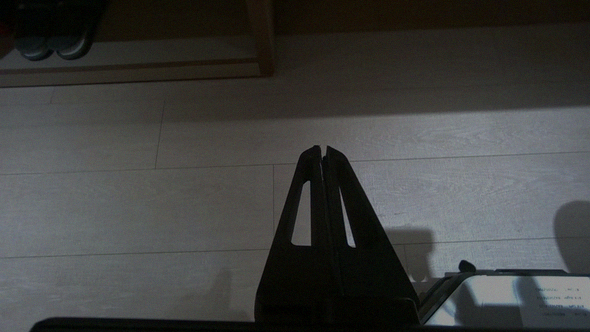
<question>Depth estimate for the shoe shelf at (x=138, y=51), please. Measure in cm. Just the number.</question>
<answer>75.1</answer>
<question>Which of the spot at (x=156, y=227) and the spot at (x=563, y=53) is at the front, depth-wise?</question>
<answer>spot at (x=156, y=227)</answer>
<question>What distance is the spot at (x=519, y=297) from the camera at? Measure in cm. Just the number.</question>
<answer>38.9</answer>
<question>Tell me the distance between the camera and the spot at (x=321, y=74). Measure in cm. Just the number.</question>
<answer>80.0</answer>
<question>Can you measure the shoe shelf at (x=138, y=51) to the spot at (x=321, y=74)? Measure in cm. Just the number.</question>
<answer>46.9</answer>
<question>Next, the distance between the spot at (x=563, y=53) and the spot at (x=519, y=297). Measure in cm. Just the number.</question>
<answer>75.7</answer>
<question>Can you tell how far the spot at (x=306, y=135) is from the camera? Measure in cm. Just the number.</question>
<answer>74.5</answer>
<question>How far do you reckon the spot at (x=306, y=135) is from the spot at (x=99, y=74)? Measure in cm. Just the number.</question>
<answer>55.6</answer>
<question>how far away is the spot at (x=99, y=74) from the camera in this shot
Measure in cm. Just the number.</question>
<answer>76.8</answer>
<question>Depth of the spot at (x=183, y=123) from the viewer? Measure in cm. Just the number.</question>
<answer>76.6</answer>
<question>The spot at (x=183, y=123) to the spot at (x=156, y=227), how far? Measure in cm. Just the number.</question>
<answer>26.6</answer>
